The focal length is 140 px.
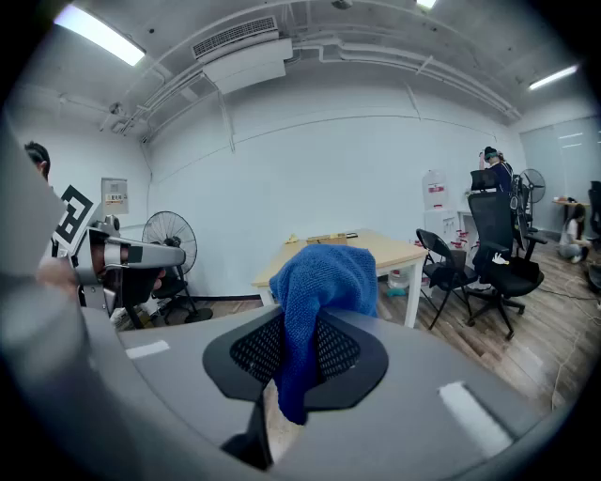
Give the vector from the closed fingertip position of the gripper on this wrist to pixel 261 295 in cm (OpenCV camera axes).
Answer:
(-21.8, 29.0, 66.6)

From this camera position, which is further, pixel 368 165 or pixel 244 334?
pixel 368 165

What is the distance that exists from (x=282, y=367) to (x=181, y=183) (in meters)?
2.562

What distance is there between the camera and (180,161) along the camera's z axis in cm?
165.2

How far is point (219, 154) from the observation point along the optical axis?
1.594 m

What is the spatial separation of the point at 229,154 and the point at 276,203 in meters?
0.930

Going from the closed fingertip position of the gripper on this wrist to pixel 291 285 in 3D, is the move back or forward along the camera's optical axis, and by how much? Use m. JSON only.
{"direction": "back", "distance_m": 0.018}

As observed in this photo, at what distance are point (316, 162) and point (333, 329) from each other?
67.94 inches

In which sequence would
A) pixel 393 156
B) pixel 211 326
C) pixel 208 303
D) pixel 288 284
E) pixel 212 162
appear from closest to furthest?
pixel 211 326 → pixel 288 284 → pixel 393 156 → pixel 212 162 → pixel 208 303

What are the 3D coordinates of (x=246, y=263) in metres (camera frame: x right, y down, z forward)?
(-0.711, 0.359, 1.788)

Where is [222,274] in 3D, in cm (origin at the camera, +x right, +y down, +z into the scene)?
(-112.4, 55.2, 185.2)

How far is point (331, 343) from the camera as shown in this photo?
73 mm

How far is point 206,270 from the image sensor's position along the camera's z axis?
1867mm

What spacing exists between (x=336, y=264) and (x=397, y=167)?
1995mm

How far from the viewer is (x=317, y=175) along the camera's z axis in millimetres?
1551

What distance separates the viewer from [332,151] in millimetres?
1493

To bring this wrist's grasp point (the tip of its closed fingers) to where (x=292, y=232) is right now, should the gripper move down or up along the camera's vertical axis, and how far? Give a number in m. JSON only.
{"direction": "up", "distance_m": 0.099}

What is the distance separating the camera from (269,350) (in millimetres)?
78

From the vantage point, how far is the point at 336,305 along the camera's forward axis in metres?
0.097

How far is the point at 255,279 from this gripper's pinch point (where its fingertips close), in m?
0.734

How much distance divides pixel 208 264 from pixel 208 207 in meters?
0.823

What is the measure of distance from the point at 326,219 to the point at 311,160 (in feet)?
2.343

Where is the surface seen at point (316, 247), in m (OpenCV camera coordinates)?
(0.013, 0.008, 0.107)

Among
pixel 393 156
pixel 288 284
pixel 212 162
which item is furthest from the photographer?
pixel 212 162

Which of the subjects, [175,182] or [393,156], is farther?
[175,182]

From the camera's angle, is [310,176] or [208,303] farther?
[208,303]

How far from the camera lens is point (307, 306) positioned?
3.38 inches
